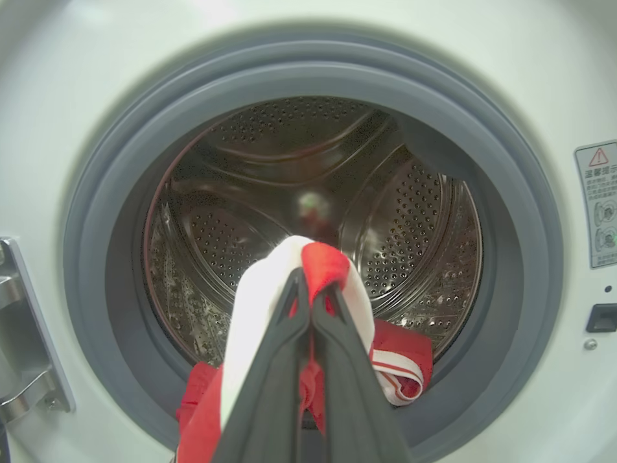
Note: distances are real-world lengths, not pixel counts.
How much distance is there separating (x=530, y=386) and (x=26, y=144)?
12.89 inches

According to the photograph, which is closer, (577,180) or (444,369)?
(577,180)

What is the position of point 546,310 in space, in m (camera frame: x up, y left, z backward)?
(-0.046, -0.138, -0.181)

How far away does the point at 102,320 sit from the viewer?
19.1 cm

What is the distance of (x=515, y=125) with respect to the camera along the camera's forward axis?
150mm

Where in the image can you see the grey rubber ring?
[91, 258]

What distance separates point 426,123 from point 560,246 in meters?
0.101

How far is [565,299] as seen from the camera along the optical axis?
18.1cm

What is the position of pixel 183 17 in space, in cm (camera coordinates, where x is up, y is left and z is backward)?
(9.2, 5.4, -13.2)

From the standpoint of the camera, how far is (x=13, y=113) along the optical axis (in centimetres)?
15.0

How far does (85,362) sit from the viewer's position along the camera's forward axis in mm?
200

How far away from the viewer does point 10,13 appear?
4.89 inches

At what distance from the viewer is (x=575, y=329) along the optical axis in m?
0.187

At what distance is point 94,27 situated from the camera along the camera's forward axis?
13.5 centimetres

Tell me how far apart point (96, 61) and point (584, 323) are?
0.300 meters

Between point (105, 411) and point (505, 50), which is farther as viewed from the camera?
point (105, 411)

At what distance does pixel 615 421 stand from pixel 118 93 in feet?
1.170

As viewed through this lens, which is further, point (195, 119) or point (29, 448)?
point (29, 448)
